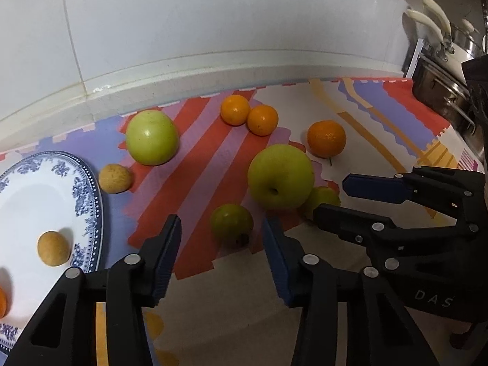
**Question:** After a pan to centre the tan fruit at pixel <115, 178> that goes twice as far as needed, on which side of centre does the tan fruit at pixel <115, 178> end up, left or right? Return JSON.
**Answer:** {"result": "right"}

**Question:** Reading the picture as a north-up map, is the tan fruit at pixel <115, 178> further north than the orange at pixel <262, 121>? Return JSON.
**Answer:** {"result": "no"}

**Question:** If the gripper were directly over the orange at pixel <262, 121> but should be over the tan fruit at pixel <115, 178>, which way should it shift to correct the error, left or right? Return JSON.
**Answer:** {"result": "left"}

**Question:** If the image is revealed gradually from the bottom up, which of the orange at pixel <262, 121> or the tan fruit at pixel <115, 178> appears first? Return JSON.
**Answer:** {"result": "the tan fruit"}

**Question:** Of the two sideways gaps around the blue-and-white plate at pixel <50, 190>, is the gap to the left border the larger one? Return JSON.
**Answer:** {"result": "no"}

